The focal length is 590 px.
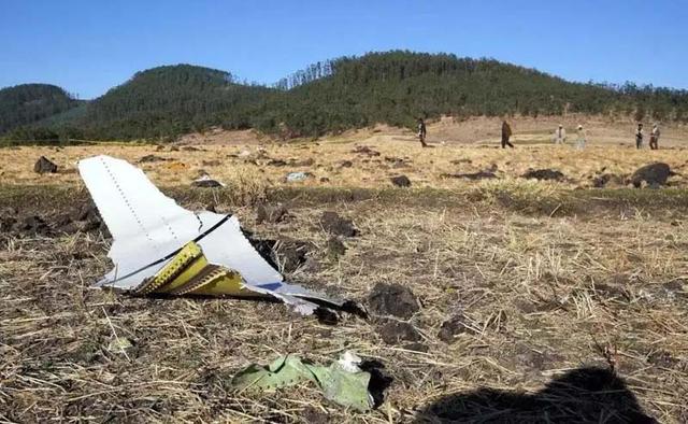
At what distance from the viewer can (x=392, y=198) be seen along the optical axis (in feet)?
23.6

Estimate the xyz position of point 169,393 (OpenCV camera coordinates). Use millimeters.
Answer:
(-733, 760, 2492)

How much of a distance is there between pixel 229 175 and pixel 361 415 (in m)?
7.34

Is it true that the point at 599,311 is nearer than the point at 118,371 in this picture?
No

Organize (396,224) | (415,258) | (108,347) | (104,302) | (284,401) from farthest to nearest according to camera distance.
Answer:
(396,224) > (415,258) > (104,302) > (108,347) > (284,401)

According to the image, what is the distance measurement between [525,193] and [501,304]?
3577 millimetres

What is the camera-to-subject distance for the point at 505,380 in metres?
2.68

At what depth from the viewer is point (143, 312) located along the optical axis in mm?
3381

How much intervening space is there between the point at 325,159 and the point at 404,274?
38.4 ft

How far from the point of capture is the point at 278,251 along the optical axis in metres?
4.68

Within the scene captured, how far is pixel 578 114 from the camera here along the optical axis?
48.7 metres

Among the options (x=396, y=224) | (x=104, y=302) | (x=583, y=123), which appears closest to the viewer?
(x=104, y=302)

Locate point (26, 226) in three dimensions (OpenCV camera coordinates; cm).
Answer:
(-282, 13, 527)

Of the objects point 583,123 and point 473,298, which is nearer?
point 473,298

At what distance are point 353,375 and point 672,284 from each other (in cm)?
265

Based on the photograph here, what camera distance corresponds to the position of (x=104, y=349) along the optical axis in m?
2.90

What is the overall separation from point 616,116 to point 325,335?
4870 centimetres

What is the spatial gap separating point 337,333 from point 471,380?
2.58 ft

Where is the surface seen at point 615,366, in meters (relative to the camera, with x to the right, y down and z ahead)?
(1.29, 0.73, 2.81)

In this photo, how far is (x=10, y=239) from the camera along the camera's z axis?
4824mm

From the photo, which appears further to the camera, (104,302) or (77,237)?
(77,237)

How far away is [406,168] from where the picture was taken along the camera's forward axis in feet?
41.9

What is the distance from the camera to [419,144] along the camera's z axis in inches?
1030
